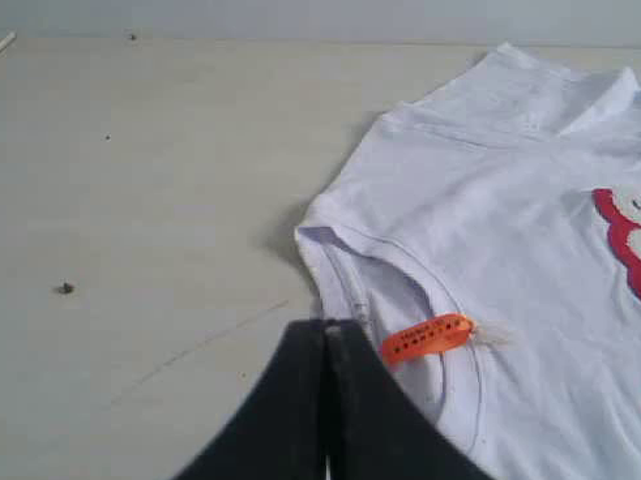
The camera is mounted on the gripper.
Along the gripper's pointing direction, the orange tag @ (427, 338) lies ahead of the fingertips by 0.175 m.
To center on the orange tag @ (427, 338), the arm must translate right.
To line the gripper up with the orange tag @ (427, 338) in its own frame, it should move 0.053 m right and 0.107 m down.
